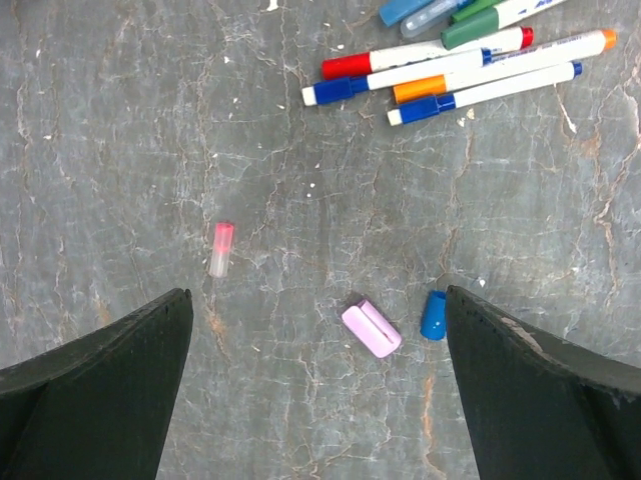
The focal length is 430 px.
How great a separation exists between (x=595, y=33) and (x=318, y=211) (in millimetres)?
191

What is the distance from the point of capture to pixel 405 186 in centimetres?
28.5

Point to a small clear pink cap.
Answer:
(220, 249)

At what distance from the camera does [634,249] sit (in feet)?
0.877

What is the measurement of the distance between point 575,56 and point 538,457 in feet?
0.774

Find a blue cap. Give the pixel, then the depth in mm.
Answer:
[433,315], 293 mm

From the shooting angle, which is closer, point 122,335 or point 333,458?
point 122,335

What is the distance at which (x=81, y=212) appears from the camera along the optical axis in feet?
1.106

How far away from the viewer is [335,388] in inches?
13.10

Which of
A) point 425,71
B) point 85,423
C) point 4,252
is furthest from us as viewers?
point 4,252

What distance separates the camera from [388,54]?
258 millimetres

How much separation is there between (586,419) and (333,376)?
0.900ft

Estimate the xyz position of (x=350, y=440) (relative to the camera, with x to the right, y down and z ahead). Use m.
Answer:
(0.023, 0.159, 0.342)

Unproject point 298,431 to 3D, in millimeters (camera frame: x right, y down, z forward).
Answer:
(-17, 155, 349)

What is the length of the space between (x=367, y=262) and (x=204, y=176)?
131 millimetres

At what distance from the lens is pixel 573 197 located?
267 mm

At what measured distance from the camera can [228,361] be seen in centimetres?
34.5

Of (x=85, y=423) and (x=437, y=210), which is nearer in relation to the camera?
(x=85, y=423)

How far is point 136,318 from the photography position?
0.370 ft
